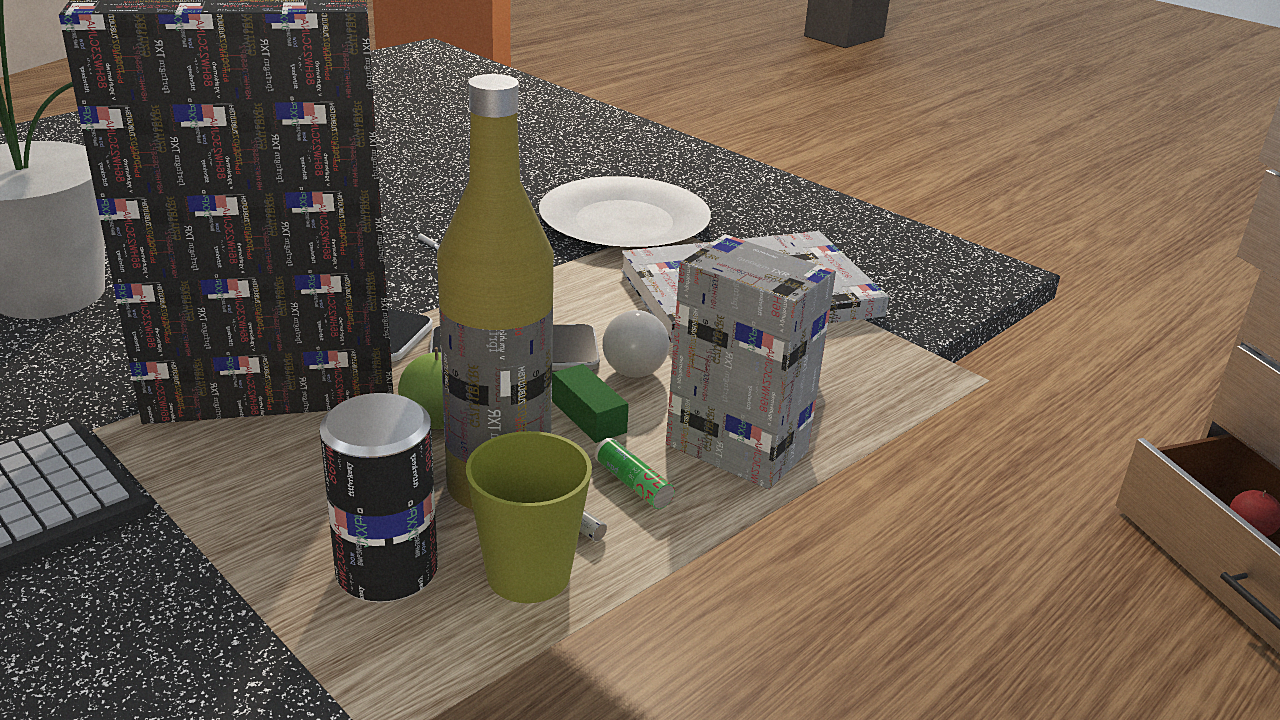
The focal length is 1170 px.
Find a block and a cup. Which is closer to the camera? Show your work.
Block: at (590, 403), depth ≈ 90.8 cm
Cup: at (528, 531), depth ≈ 71.3 cm
Comparison: 71.3 < 90.8
Answer: cup
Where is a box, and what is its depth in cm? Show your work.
Pixel: (747, 357)
Endpoints: (726, 470), (761, 246)
Size in pixels = √((761 − 726)² + (470 − 246)²) = 227 px
True size ≈ 17.1 cm
Distance from the camera = focal length × true size ÷ size in pixels = 1170 × 17.1 ÷ 227 = 88.1 cm
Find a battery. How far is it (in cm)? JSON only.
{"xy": [634, 473], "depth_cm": 85.0}
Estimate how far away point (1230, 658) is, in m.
1.596
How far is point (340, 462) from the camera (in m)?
0.691
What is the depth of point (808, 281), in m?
0.816
